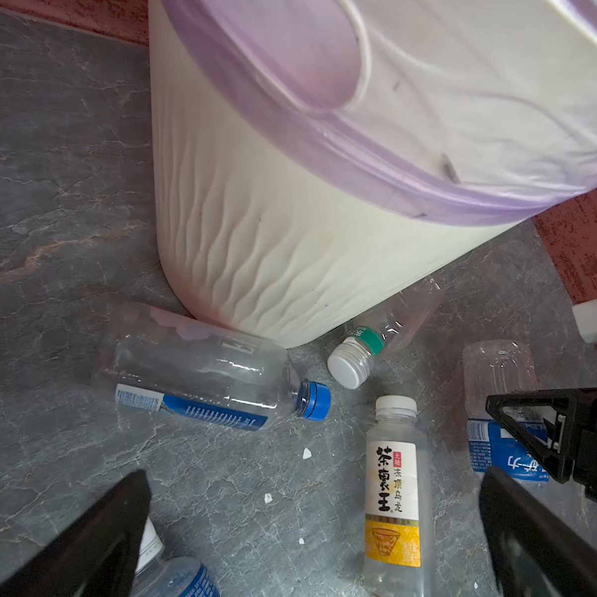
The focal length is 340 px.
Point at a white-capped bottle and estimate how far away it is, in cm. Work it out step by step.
Pixel: (399, 515)
Edges: (365, 496), (431, 496)
Span in the image = 431 - 365 = 66 px
Physical span: about 5.5 cm
Depth = focal length * physical span / span in the image = 340 * 5.5 / 66 = 28.3 cm
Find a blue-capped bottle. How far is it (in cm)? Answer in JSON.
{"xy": [220, 376], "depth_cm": 24.5}
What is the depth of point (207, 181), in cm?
16.7
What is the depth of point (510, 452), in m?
0.31
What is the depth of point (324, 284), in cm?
19.8
